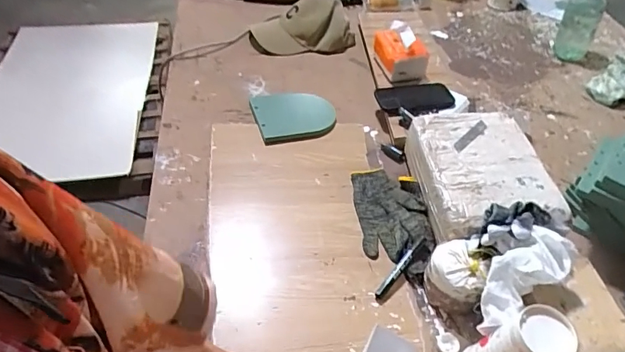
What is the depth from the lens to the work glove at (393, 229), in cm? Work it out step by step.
Edge pixels: (386, 173), (406, 273)
True size across the line of sight ≈ 17.5 cm
Size in the image = √((406 - 386)² + (273 - 173)²) = 102 px
Focal length ≈ 450 px
Distance = focal length · true size / size in the image = 450 · 17.5 / 102 = 77.2 cm
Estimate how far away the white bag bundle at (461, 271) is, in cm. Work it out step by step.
Edge pixels: (459, 239), (459, 302)
True size across the line of sight ≈ 9.3 cm
Size in the image = 302 - 239 = 63 px
Distance = focal length · true size / size in the image = 450 · 9.3 / 63 = 66.4 cm
